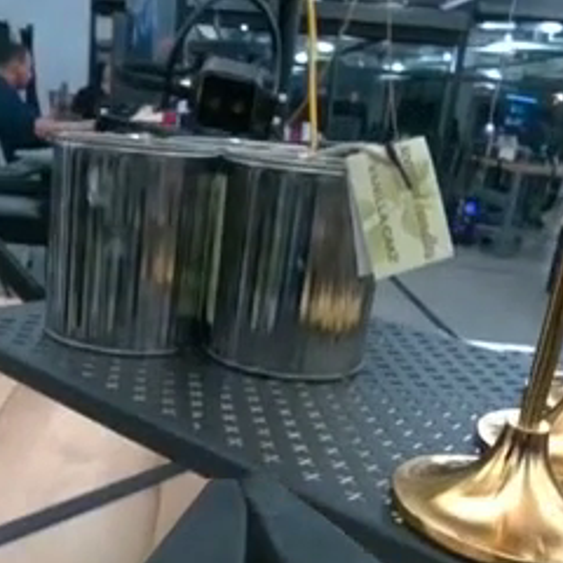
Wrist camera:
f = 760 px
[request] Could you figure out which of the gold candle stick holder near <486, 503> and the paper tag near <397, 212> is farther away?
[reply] paper tag
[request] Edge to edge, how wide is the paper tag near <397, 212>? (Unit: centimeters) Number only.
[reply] 3.7
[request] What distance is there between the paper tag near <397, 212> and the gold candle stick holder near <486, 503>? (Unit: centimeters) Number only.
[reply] 14.2
